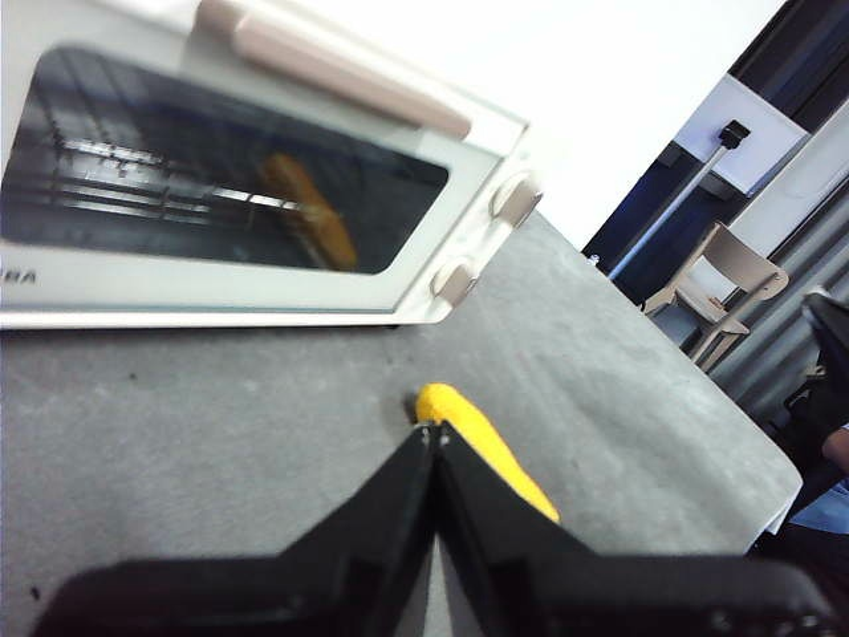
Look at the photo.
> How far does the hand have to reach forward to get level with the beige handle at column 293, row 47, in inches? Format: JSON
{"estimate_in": 5.0}
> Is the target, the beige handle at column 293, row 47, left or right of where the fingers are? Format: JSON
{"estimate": "left"}
